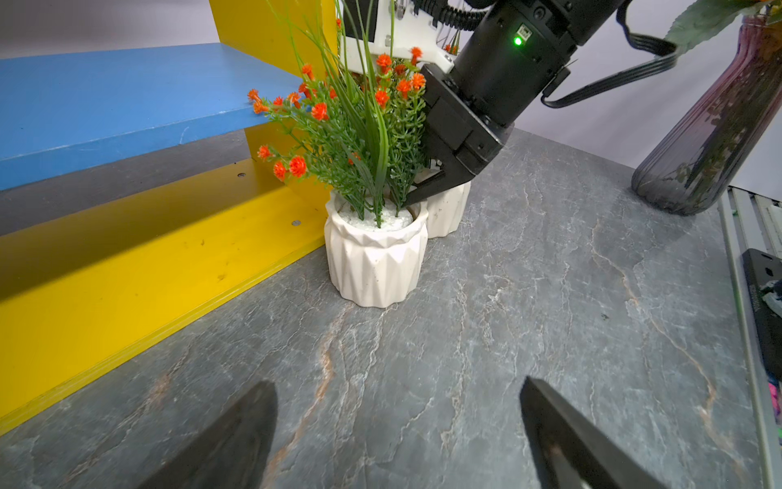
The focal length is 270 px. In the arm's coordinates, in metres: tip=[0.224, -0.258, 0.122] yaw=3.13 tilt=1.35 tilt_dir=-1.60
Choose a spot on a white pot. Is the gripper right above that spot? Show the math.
White pot: pixel (376, 260)
Spot straight below the gripper: (382, 480)
Gap right in the image ≈ -0.010 m
Gap up in the image ≈ 0.111 m
Image right, in the arm's axes = (cos(yaw), sin(yaw)) = (cos(3.13), sin(3.13)) = (-1.000, 0.012)
Image up, in the arm's axes = (-sin(yaw), cos(yaw)) = (-0.012, -1.000)
Move = gap right × image right + gap up × image up = -0.010 × (-1.000, 0.012) + 0.111 × (-0.012, -1.000) = (0.009, -0.111) m
New position = tip + move = (0.224, -0.258) + (0.009, -0.111) = (0.233, -0.369) m
Distance to move = √(0.009² + (-0.111)²) = 0.111 m
Lined up (within 0.02 m)? 0.111 ≥ 0.02, so no
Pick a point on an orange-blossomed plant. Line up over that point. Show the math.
Orange-blossomed plant: pixel (356, 117)
Spot straight below the gripper: (382, 480)
Gap right in the image ≈ -0.025 m
Gap up in the image ≈ 0.131 m
Image right, in the arm's axes = (cos(yaw), sin(yaw)) = (cos(3.13), sin(3.13)) = (-1.000, 0.012)
Image up, in the arm's axes = (-sin(yaw), cos(yaw)) = (-0.012, -1.000)
Move = gap right × image right + gap up × image up = -0.025 × (-1.000, 0.012) + 0.131 × (-0.012, -1.000) = (0.023, -0.131) m
New position = tip + move = (0.224, -0.258) + (0.023, -0.131) = (0.247, -0.389) m
Distance to move = √(0.023² + (-0.131)²) = 0.133 m
Lined up before the move (within 0.02 m)? 0.133 ≥ 0.02, so no
